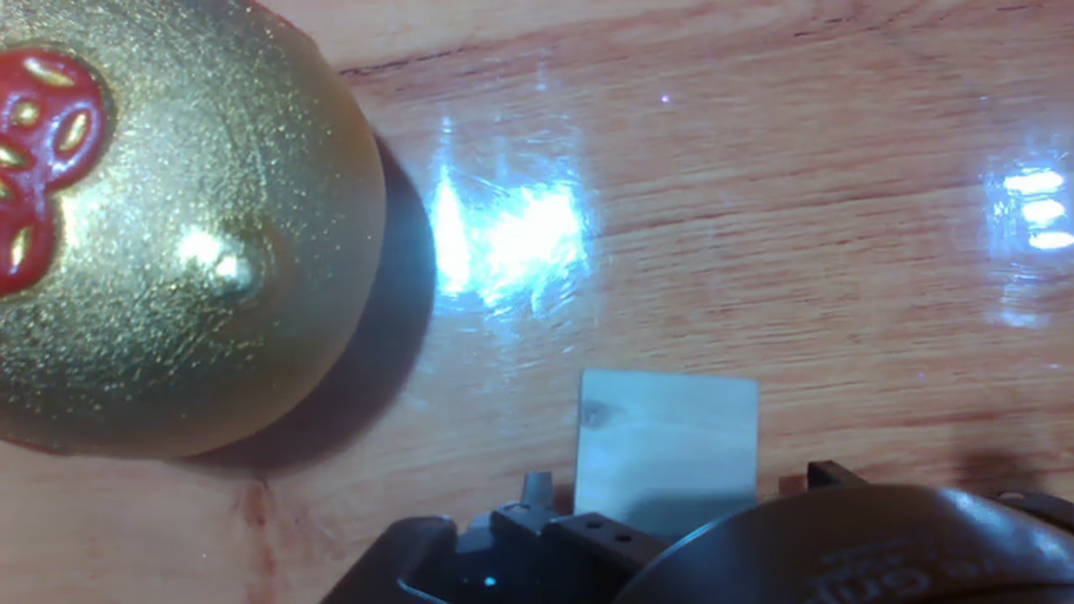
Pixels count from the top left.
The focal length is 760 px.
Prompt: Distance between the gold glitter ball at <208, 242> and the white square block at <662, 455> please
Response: 130 mm

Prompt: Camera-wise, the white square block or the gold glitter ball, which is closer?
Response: The gold glitter ball

